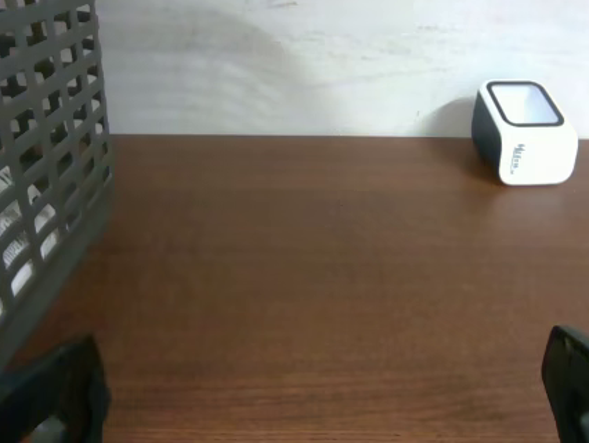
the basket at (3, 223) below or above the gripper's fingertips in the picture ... above
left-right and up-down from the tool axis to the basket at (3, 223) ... 18.2 cm to the left, 5.3 cm down
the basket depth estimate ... 25.1 cm
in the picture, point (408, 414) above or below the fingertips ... below
